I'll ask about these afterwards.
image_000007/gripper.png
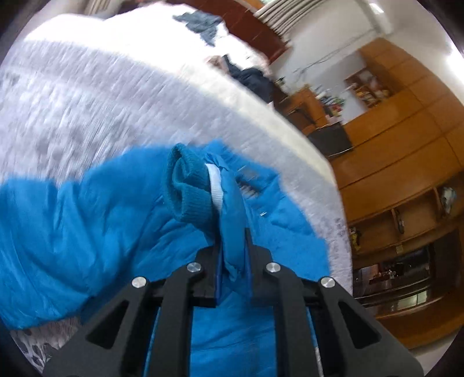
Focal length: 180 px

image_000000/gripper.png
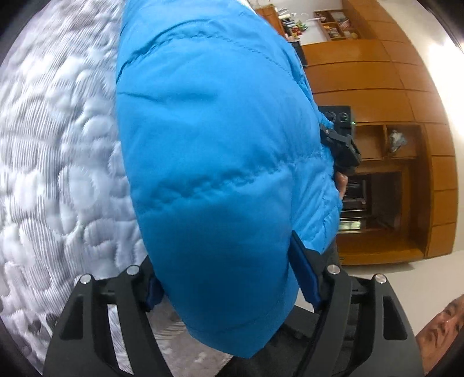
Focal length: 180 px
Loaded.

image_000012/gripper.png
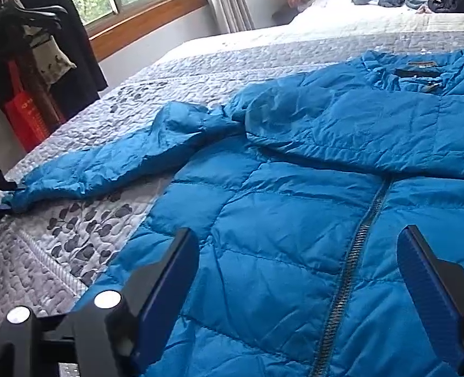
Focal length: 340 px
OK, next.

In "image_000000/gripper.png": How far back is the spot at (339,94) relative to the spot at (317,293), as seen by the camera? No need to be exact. It's 48 inches farther away.
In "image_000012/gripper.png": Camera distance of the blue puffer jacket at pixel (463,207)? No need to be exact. That's 8 inches.
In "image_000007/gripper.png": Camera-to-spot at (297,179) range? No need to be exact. Close to 20 inches.
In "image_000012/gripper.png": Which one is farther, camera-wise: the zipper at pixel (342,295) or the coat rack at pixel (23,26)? The coat rack sits farther back.
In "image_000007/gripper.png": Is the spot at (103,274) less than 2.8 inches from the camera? No
